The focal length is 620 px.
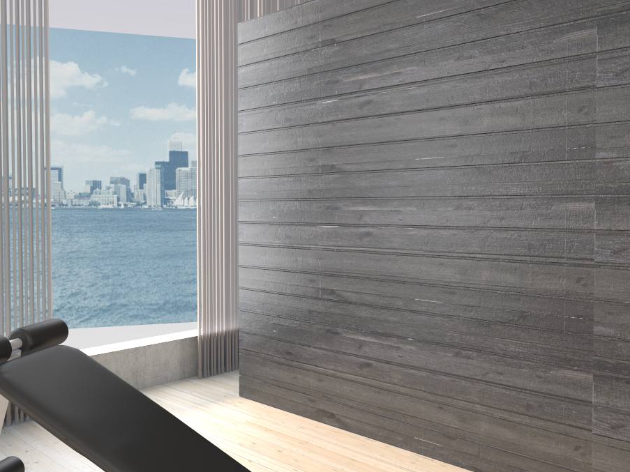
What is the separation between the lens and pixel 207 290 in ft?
13.1

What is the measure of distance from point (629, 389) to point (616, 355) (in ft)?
0.40

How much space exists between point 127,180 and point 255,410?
1166 inches

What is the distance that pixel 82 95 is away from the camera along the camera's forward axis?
100 feet

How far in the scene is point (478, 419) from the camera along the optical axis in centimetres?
254

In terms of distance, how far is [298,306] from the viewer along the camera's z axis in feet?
10.6

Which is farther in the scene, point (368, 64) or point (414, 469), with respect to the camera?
point (368, 64)

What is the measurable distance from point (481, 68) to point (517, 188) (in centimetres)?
51

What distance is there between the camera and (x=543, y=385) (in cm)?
235

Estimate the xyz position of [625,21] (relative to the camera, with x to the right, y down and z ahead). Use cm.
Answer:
(107, -74, 210)

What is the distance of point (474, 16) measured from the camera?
2487 mm

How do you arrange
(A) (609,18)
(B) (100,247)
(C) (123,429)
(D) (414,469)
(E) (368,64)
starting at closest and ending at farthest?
(C) (123,429), (A) (609,18), (D) (414,469), (E) (368,64), (B) (100,247)

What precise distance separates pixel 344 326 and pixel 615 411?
1.26 meters

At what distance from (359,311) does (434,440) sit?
2.18ft

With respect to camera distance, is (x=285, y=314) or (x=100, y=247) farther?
(x=100, y=247)

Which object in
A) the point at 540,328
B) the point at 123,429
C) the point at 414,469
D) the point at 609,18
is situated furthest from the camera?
the point at 414,469

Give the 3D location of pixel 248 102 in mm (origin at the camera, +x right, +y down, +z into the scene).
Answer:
(-372, -752, 3464)

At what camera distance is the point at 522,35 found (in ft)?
7.71

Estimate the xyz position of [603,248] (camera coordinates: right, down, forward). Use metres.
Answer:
(1.02, 0.04, 2.18)

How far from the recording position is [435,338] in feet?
8.76

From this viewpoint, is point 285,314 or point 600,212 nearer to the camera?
point 600,212

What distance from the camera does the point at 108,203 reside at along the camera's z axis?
31.0m

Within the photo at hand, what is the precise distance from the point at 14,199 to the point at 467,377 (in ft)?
7.63
